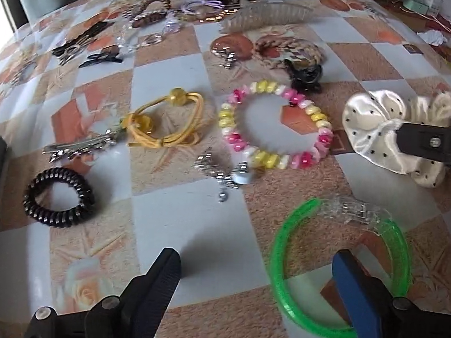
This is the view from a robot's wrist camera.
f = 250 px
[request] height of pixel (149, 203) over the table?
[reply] It's 0.000 metres up.
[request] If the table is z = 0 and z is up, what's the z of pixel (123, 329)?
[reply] It's 0.050 metres up.
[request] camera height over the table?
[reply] The camera is at 0.127 metres.
